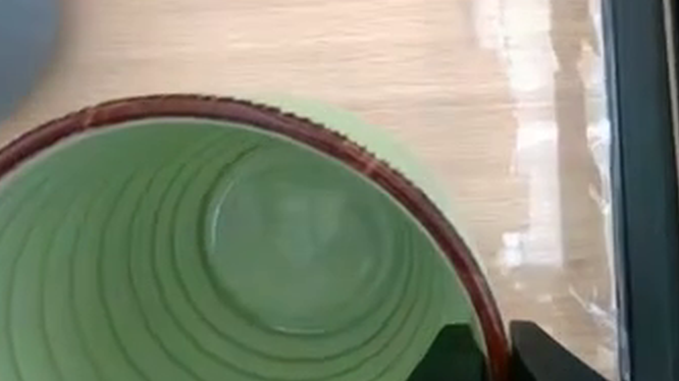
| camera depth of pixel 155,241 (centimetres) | 14.5 |
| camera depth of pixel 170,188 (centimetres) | 14.3 |
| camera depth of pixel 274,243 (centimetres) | 15.9 |
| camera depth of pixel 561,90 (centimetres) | 20.5 |
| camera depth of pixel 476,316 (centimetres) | 9.0 |
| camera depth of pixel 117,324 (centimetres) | 13.5 |
